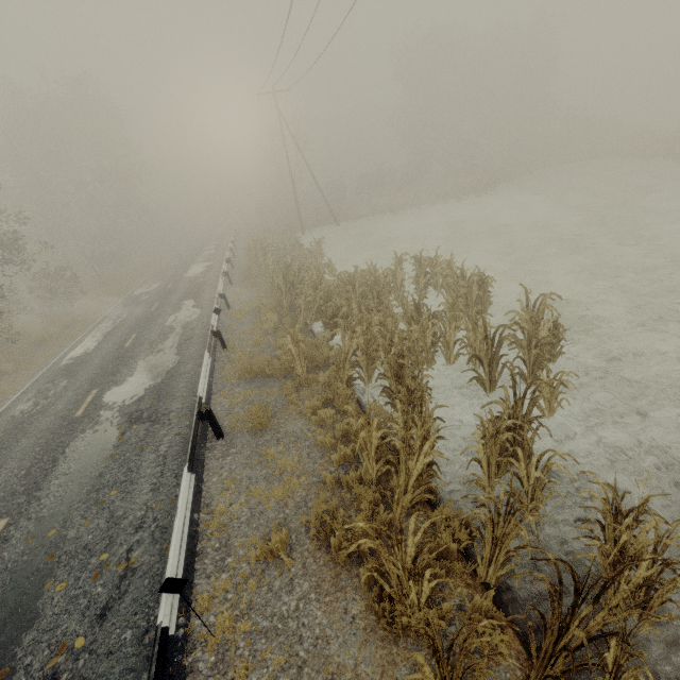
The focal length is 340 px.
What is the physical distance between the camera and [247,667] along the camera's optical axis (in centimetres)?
401

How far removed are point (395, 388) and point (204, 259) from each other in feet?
95.2

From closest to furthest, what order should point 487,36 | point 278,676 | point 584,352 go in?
point 278,676
point 584,352
point 487,36

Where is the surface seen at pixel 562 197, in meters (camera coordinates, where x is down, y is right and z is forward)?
(-10.26, 15.99, 24.42)

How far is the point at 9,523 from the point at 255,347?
723cm

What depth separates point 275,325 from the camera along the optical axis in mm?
12953

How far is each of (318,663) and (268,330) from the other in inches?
396

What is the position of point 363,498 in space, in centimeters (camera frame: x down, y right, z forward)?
(251, 38, 537)

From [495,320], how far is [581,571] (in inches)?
305

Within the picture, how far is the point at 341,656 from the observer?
12.8 ft

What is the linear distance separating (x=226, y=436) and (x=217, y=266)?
2222 cm

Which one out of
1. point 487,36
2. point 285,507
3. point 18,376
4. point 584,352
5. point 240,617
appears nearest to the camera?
point 240,617

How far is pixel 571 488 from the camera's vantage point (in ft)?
17.8

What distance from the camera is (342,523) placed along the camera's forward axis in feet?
17.5

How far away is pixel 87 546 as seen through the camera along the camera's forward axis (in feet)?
18.9

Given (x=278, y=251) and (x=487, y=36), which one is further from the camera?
(x=487, y=36)

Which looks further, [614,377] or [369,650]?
[614,377]

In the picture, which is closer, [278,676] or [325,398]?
[278,676]

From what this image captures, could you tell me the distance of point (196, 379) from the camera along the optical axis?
10.5 m

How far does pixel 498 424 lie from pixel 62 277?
32319mm
